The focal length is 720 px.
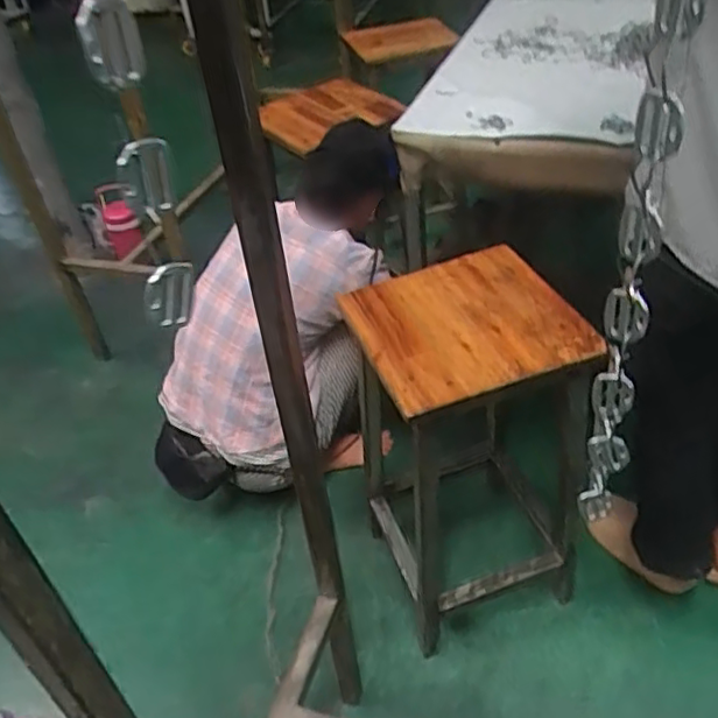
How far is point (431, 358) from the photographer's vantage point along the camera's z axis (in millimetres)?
1020

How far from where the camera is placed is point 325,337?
4.767 feet

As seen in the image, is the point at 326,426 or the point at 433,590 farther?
the point at 326,426

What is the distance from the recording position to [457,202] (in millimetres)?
2308

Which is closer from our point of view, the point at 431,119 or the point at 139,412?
the point at 431,119

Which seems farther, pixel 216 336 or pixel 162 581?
pixel 162 581

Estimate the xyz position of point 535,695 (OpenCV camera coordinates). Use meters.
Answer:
(0.322, 0.614, 1.322)

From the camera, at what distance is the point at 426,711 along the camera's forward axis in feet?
4.20

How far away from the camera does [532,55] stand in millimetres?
1372

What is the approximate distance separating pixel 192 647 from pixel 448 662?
514mm

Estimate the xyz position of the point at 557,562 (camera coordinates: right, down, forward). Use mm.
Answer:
(363, 372, 1324)

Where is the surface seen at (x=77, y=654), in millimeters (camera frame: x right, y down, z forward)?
(-192, 202, 494)

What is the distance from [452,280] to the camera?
3.717ft

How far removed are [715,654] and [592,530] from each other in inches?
11.40

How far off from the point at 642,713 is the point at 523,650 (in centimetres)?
22.1

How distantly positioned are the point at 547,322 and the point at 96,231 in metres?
1.81

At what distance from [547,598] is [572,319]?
0.61 metres

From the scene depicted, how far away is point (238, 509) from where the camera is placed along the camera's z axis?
1602 millimetres

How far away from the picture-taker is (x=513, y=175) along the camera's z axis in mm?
1199

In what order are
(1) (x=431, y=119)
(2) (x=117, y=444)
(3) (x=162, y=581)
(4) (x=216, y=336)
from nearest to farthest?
(1) (x=431, y=119) → (4) (x=216, y=336) → (3) (x=162, y=581) → (2) (x=117, y=444)

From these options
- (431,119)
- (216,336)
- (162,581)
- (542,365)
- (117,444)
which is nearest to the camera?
(542,365)

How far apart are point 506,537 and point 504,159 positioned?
30.62 inches

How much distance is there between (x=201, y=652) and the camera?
4.728 ft
